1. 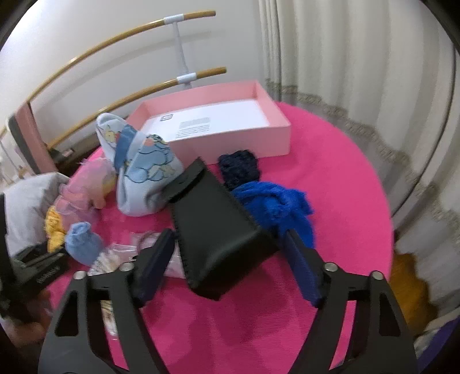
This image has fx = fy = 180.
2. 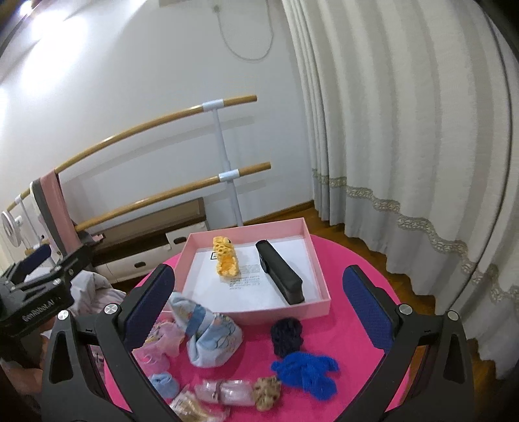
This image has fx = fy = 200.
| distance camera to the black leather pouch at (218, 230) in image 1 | 101 mm |
